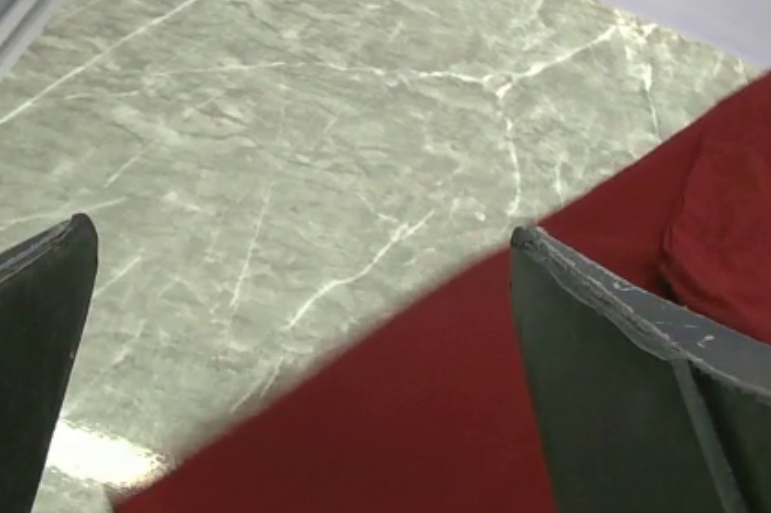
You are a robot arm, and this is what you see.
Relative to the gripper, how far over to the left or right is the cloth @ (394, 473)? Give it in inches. 1.6 in to the right.
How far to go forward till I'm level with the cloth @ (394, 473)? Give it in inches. Roughly 1.3 in.
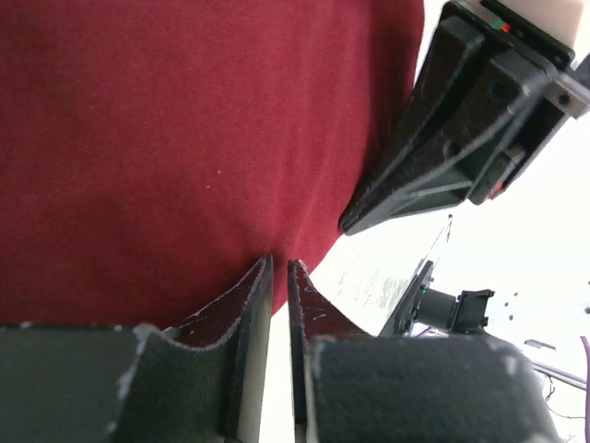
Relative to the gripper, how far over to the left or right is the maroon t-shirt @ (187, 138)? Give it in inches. 1.1 in to the left.
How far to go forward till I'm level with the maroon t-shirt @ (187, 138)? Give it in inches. Roughly 0.5 in.
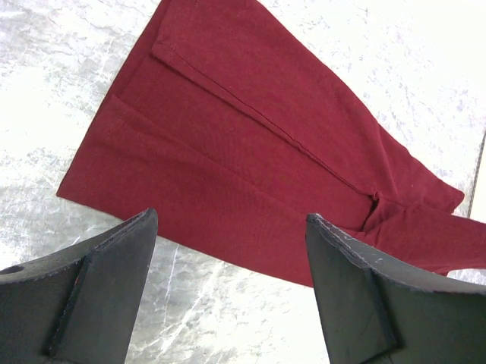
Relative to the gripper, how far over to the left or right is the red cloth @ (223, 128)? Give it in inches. 0.6 in to the left.
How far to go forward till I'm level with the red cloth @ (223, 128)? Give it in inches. Roughly 6.1 in.
